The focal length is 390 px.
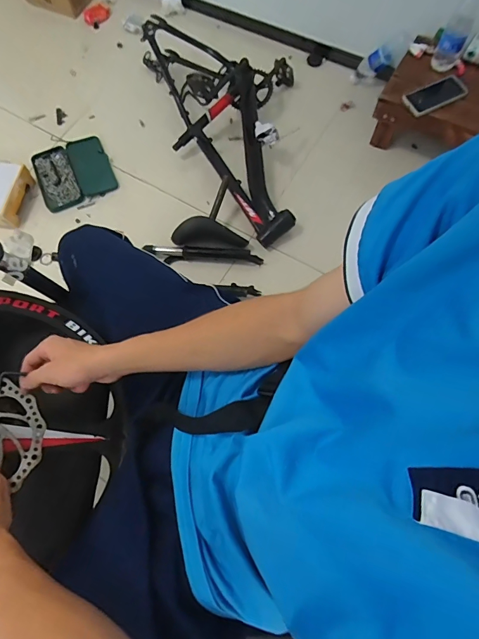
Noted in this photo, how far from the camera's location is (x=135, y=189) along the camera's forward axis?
50.03 inches

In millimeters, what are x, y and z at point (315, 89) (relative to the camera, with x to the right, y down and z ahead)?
(272, -838, 1437)

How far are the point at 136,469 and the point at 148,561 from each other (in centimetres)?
10.3

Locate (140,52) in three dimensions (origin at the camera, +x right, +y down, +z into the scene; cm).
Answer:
(-36.5, -97.0, 140.0)

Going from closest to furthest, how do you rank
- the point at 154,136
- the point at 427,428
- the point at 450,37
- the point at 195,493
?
the point at 427,428 → the point at 195,493 → the point at 450,37 → the point at 154,136

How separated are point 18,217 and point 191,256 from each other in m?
0.581

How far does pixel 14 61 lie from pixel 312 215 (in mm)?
1293

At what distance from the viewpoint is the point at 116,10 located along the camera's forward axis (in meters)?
1.495

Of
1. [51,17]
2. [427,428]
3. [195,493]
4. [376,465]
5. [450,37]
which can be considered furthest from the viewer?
[51,17]

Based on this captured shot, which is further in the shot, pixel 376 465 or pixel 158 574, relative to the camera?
pixel 158 574

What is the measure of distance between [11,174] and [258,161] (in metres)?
0.781

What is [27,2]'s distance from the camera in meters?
1.496

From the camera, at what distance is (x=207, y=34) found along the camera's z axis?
1.521m

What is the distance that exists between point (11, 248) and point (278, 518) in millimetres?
487

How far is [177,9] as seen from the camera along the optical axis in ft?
4.819

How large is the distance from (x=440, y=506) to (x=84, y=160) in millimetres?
1400

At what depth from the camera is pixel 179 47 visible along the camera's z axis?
1271 mm

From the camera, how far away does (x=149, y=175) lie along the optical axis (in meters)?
1.279

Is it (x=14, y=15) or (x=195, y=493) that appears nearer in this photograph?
(x=195, y=493)

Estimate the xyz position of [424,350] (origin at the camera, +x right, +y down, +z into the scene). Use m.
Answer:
(0.114, 0.019, 0.248)

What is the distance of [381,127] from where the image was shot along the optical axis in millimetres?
1231

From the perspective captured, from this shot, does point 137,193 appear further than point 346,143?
No

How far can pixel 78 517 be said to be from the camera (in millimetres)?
532
